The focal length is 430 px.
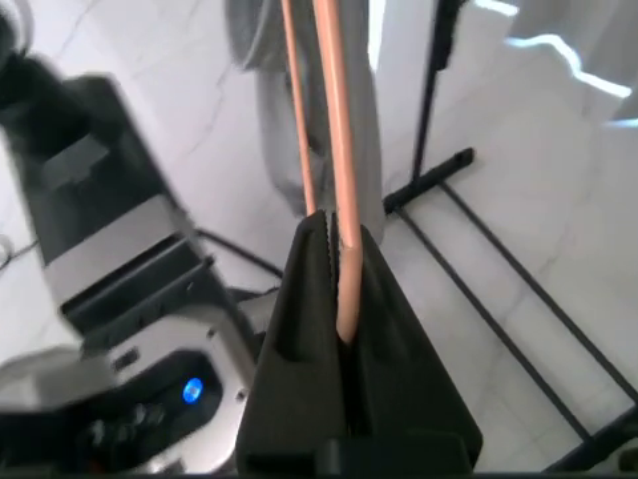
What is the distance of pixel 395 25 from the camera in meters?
1.49

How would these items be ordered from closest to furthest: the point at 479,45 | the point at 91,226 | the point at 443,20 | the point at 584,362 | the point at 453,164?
1. the point at 91,226
2. the point at 443,20
3. the point at 584,362
4. the point at 453,164
5. the point at 479,45

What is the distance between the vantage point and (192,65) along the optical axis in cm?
152.1

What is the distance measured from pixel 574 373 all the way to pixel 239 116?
1177mm

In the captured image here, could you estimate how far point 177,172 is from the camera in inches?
52.79

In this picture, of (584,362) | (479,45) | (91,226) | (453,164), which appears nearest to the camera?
(91,226)

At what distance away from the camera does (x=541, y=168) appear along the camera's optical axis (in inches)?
47.97

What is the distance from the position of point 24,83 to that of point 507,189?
3.730 ft

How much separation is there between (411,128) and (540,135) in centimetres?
36.0

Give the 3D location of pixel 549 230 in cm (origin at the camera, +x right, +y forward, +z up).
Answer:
(59.5, 114.3, 2.2)

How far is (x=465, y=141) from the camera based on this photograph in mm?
1282

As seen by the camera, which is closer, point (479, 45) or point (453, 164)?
point (453, 164)

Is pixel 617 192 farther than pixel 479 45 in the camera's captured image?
No

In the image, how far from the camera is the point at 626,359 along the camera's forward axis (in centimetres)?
100.3

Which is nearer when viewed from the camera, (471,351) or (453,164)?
(471,351)

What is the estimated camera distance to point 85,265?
407 millimetres

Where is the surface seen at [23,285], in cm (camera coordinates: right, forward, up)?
(-88.6, 122.4, -13.7)

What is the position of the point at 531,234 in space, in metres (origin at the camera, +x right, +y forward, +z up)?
(0.549, 1.146, 0.012)

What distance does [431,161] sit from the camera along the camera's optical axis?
1269 millimetres

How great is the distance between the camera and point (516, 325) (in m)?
1.06

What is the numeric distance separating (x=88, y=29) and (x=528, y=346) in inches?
73.92

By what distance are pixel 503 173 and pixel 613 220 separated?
291mm

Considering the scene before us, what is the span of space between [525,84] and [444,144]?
0.33 meters
